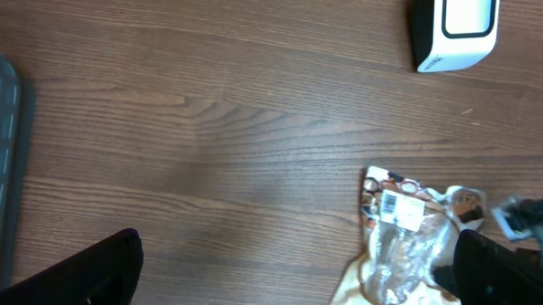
gripper approach distance the white box scanner: 12.8 inches
side offset from the gripper to the white box scanner: Right: 7.8 inches
